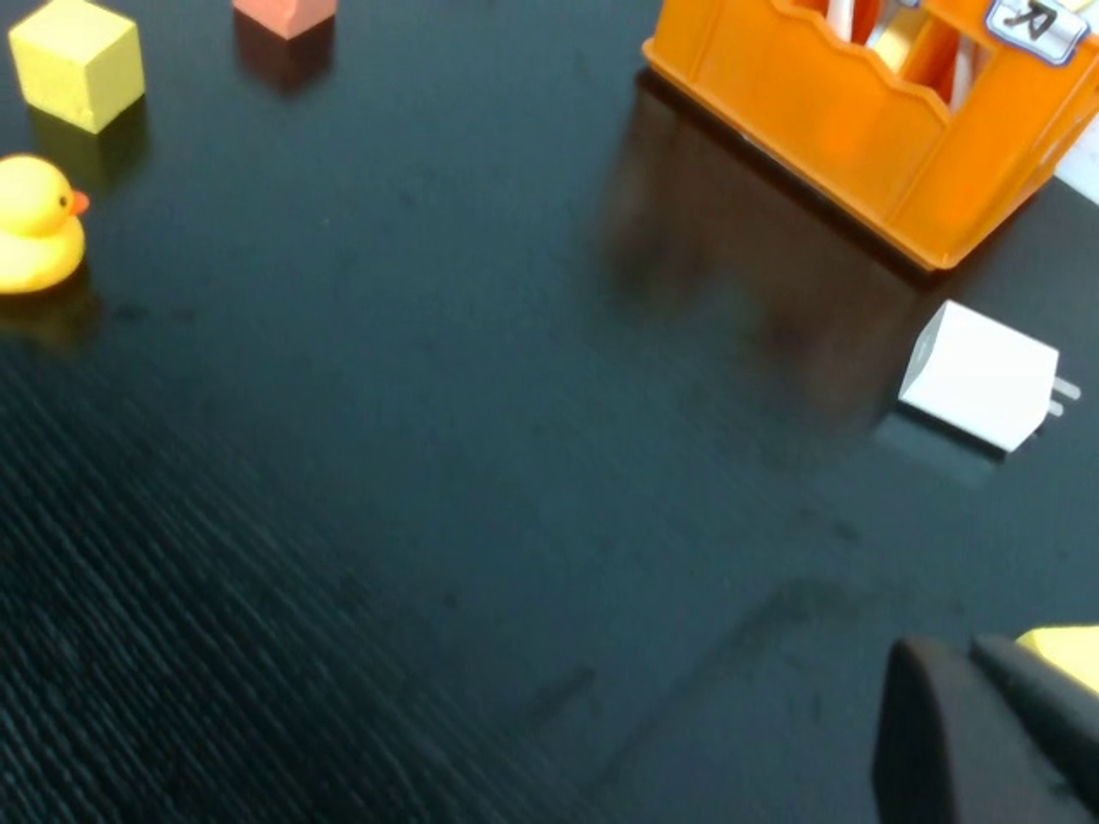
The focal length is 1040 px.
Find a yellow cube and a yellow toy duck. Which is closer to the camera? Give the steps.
Yellow cube: at (78, 50), depth ≈ 42.6 cm
Yellow toy duck: at (40, 205), depth ≈ 37.2 cm
Compare the depths: 37.2 < 42.6
Closer: yellow toy duck
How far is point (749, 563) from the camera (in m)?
0.39
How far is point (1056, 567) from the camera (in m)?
0.42
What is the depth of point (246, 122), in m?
0.46
